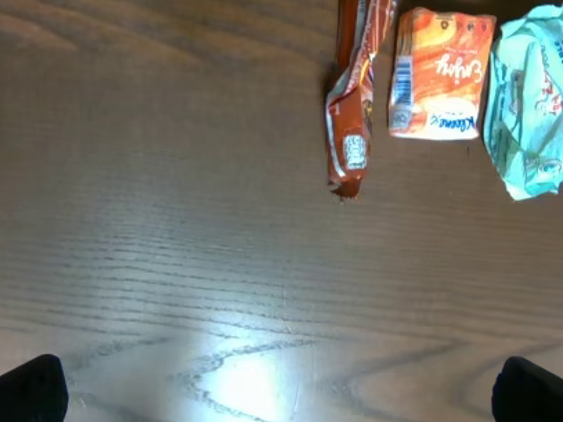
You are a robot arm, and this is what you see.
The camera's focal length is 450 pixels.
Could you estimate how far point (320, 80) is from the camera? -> 11.3in
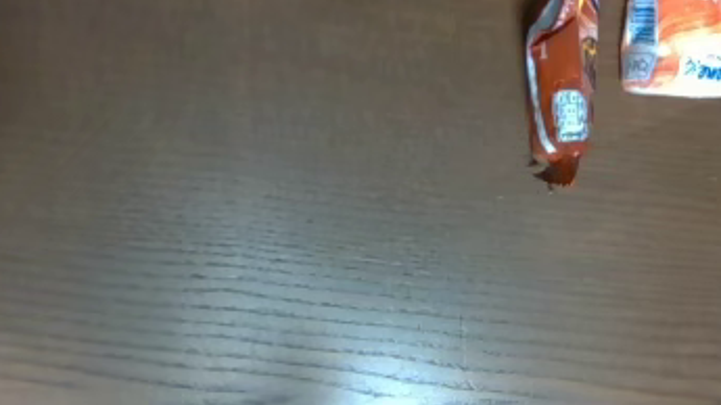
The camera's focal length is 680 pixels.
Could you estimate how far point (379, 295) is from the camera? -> 12.0in
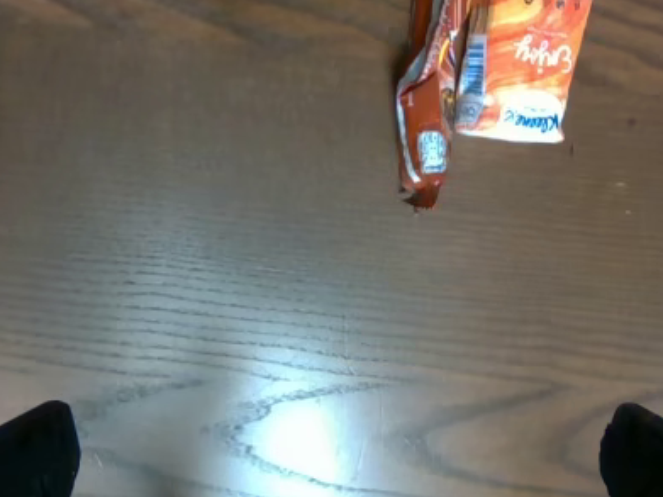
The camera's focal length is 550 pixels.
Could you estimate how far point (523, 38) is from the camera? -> 10.0in
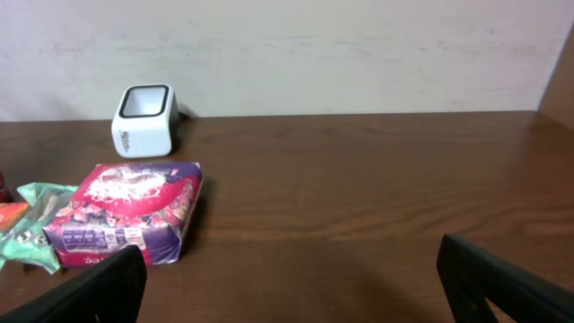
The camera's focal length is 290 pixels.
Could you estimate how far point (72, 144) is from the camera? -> 20.5in
